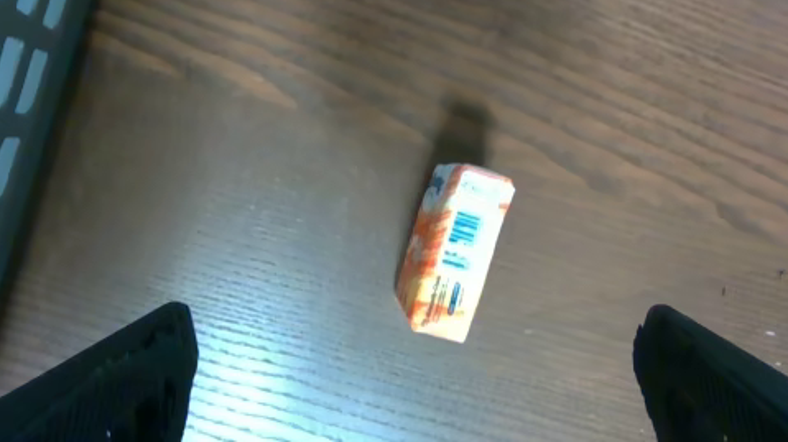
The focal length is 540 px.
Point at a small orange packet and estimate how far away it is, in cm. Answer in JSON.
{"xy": [468, 196], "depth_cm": 23.1}
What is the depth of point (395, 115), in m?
0.28
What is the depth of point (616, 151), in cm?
29.7
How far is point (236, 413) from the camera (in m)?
0.26
